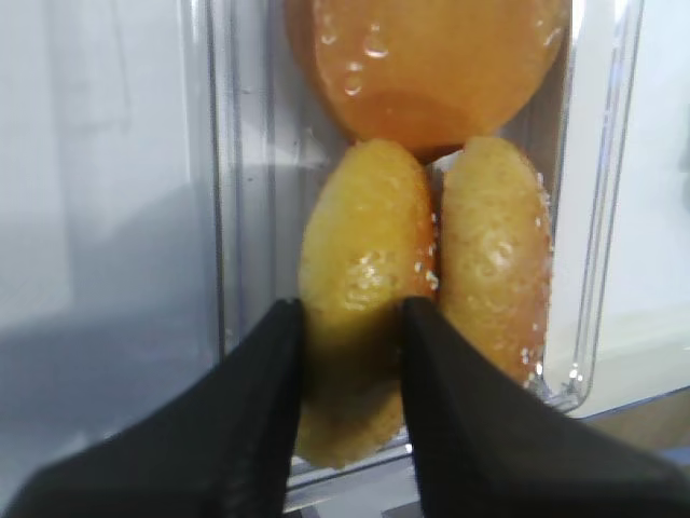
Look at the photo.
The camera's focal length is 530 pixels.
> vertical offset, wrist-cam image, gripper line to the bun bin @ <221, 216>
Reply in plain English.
11 millimetres up in the wrist view.
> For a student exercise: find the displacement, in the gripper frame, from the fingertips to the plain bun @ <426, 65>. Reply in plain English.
Move 24 millimetres to the right, 59 millimetres up and 67 millimetres forward.
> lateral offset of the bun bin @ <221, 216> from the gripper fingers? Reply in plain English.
Estimate: 42 millimetres to the left.
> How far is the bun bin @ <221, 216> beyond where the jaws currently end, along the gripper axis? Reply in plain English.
Roughly 64 millimetres ahead of the tips.
